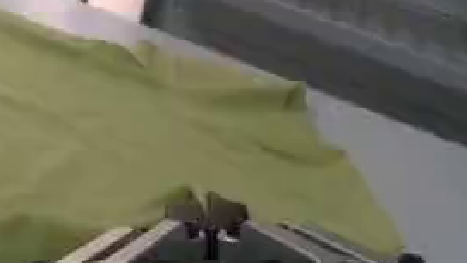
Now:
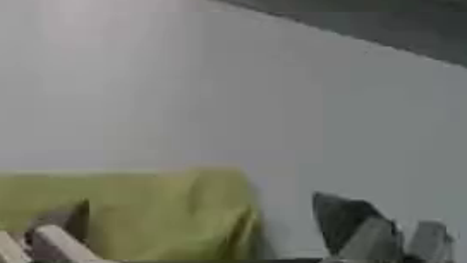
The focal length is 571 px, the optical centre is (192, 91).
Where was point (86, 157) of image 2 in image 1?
[95, 115]
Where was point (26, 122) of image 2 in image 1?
[52, 91]
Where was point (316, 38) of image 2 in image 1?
[253, 72]
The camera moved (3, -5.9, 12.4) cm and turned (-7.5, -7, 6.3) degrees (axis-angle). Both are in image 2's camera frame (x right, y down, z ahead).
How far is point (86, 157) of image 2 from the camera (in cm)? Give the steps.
Match in image 1: (95, 115)
Lens distortion: small
Without the rotation = (95, 115) rotated by (7.5, 7, -6.3) degrees = (165, 47)
Shift in y = 47 - 157 = -110 px
Pixels from centre = 47 - 91 = -44 px
Depth = (focal length * move down - pixels from centre * move ahead) / shift = (571 * (-5.9) - (-44) * 12.4) / (-110) = (-3368.9 - (-545.6)) / (-110) = -2823.3 / (-110) = 25.7 cm
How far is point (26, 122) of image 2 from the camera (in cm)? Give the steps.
Match in image 1: (52, 91)
Lens distortion: small
Without the rotation = (52, 91) rotated by (7.5, 7, -6.3) degrees = (120, 28)
Shift in x = 120 - 26 = 94 px
Pixels from centre = 120 - 192 = -72 px
Depth = (focal length * move right - pixels from centre * move ahead) / shift = (571 * 3 - (-72) * 12.4) / 94 = (1713 - (-892.8)) / 94 = 2605.8 / 94 = 27.7 cm
